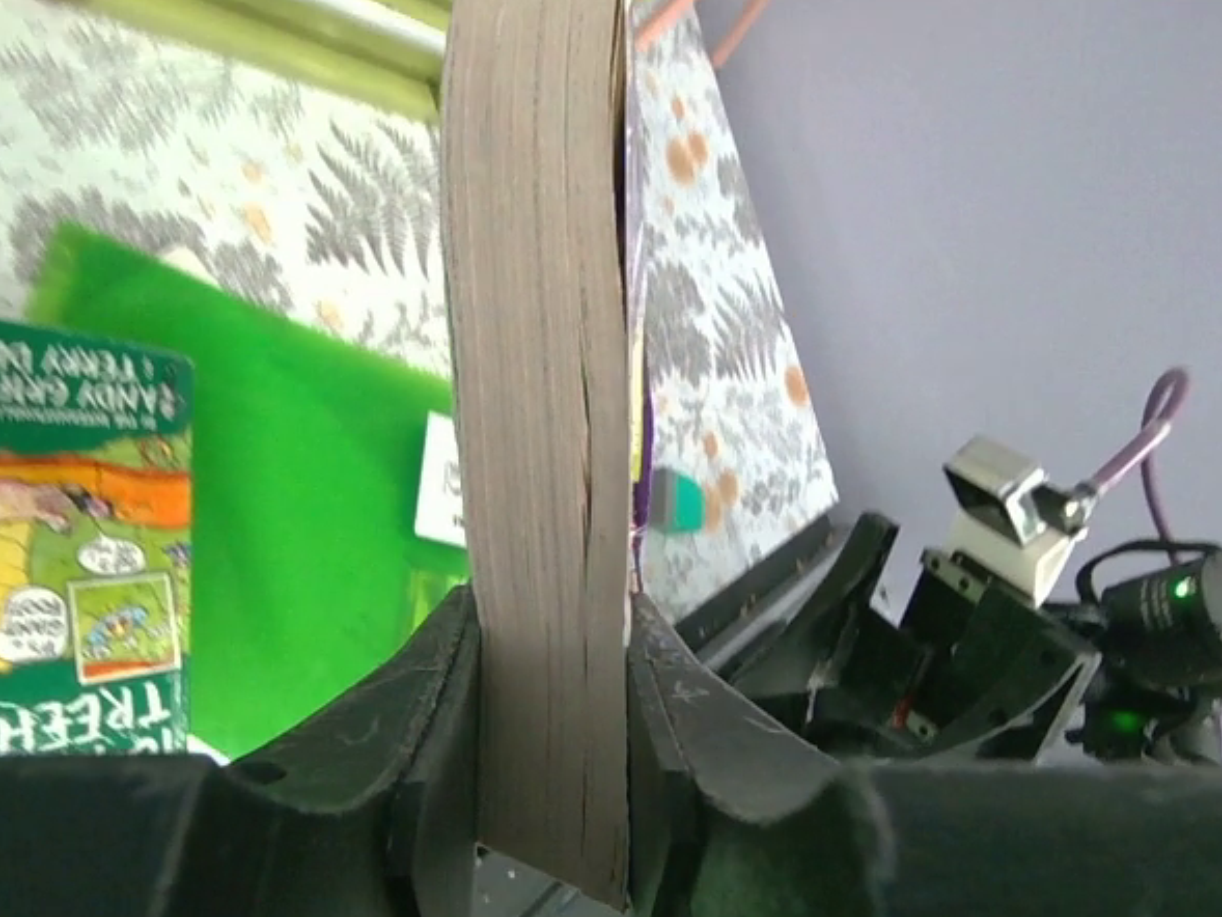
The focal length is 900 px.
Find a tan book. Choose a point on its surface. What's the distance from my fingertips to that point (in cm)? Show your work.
Where the fingertips would meet: pixel (551, 605), depth ≈ 14.9 cm
Tan book: pixel (532, 57), depth ≈ 11.0 cm
Forward = object depth - fingertip depth = 11.0 - 14.9 = -3.9 cm
Right of the fingertips ≈ -0.2 cm
Down from the fingertips ≈ -7.3 cm
Total distance = sqrt(forward^2 + right^2 + down^2) = sqrt((-3.9)^2 + (-0.2)^2 + (-7.3)^2) = 8.3 cm
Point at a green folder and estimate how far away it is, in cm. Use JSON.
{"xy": [318, 575], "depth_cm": 43.7}
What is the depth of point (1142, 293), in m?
0.72
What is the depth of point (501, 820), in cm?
12.5
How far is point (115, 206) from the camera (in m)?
0.41
